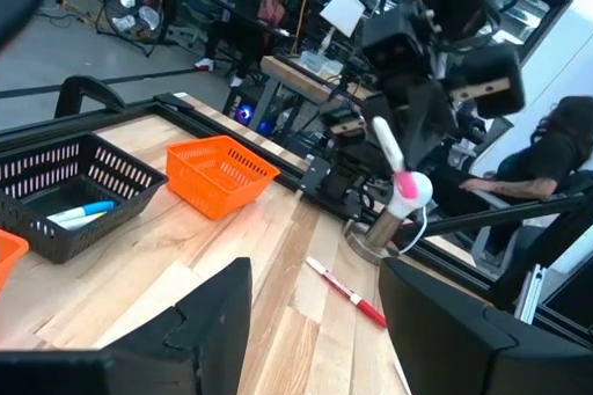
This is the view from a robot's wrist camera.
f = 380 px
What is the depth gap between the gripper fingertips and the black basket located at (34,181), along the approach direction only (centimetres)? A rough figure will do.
The forward distance from the fingertips along the gripper's axis to the black basket located at (34,181) is 27 cm.

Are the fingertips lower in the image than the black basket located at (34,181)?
Yes.

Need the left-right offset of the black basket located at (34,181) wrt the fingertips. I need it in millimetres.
To line the gripper up with the black basket located at (34,181), it needs to move 265 mm left.

